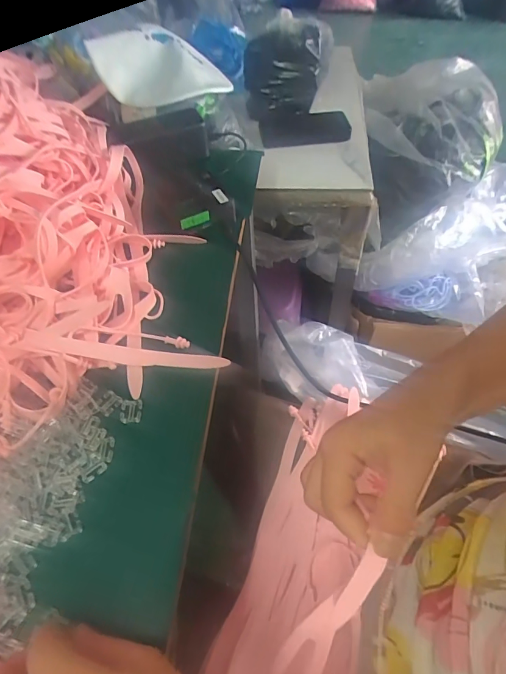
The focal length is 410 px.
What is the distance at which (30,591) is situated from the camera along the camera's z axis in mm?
260

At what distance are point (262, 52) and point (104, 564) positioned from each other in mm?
802

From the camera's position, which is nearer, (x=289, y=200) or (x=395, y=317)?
(x=289, y=200)

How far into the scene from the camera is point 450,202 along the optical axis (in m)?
0.833

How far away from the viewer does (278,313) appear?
3.448ft

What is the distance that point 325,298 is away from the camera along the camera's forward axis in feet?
3.461

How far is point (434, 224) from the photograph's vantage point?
0.813m

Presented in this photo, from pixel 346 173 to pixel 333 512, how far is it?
0.560 m

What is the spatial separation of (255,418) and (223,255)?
195mm

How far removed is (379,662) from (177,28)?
1092 mm

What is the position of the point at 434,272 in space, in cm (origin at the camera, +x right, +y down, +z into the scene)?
(39.9, -14.2, 89.6)

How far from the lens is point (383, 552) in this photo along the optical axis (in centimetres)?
23.3

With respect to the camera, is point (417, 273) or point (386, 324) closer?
point (417, 273)

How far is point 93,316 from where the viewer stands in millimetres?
360

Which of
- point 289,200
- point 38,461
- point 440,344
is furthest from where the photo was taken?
point 440,344

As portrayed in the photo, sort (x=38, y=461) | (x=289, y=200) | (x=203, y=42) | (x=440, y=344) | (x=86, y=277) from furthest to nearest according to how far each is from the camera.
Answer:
(x=440, y=344), (x=203, y=42), (x=289, y=200), (x=86, y=277), (x=38, y=461)

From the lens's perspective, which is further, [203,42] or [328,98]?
[203,42]

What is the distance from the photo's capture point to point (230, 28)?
2.728 feet

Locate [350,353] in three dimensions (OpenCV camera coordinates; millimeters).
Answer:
(201, 34, 839)

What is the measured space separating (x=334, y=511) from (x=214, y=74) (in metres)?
0.648

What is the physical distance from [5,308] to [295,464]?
0.330 meters

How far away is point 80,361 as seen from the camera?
34.8 cm

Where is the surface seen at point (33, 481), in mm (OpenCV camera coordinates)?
(-160, 105, 297)
